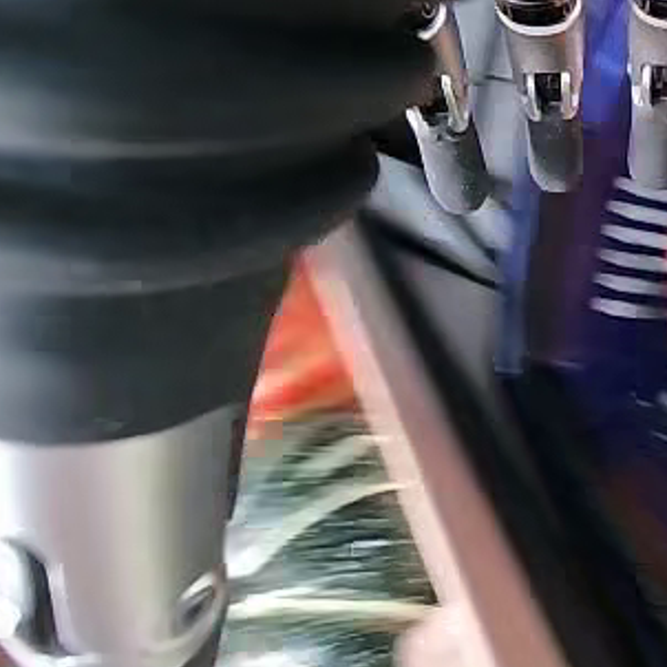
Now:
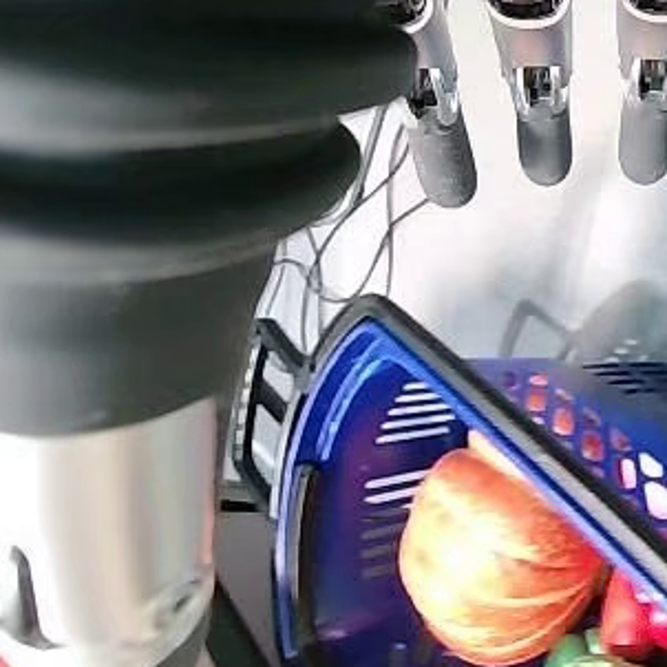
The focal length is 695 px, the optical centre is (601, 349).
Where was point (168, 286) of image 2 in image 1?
on the gripper
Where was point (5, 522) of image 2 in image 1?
on the gripper
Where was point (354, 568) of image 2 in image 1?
[591, 290]
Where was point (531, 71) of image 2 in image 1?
on the gripper
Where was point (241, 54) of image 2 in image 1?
on the gripper
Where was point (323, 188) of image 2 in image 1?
on the gripper
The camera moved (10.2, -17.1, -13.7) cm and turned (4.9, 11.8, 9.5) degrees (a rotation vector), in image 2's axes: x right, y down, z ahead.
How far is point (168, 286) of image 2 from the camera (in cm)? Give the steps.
Same point in image 1: it moves with the camera, so can't triangulate
Depth by eye ≈ 5.5 cm
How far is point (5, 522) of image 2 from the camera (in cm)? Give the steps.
Same point in image 1: it moves with the camera, so can't triangulate
Depth by eye ≈ 6.0 cm
